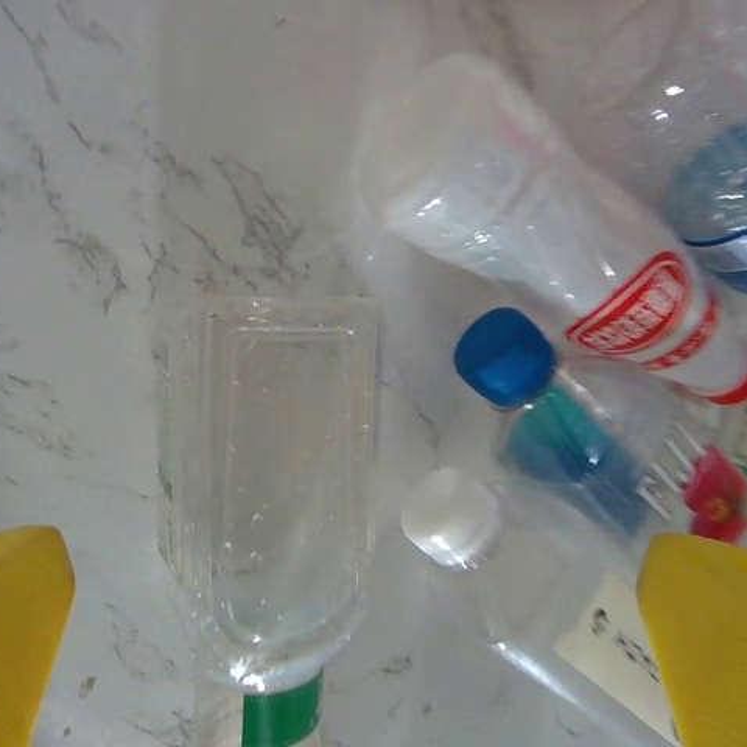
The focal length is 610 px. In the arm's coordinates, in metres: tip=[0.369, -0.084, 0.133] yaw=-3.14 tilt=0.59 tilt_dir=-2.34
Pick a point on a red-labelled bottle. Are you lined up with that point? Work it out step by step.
Red-labelled bottle: pixel (584, 265)
Where the gripper would land: (205, 422)
Error right in the picture ≈ 0.109 m
Error up in the picture ≈ 0.053 m
Picture right, in the arm's axes = (cos(yaw), sin(yaw)) = (cos(-3.14), sin(-3.14)) = (-1.000, -0.002)
Picture up, in the arm's axes = (-sin(yaw), cos(yaw)) = (0.002, -1.000)
Move = error right · picture right + error up · picture up = 0.109 · (-1.000, -0.002) + 0.053 · (0.002, -1.000) = (-0.109, -0.053) m
Target = tip + move = (0.369, -0.084) + (-0.109, -0.053) = (0.260, -0.137) m
Length of the move = √((-0.109)² + (-0.053)²) = 0.121 m
Lined up (within 0.02 m)? 0.121 ≥ 0.02, so no
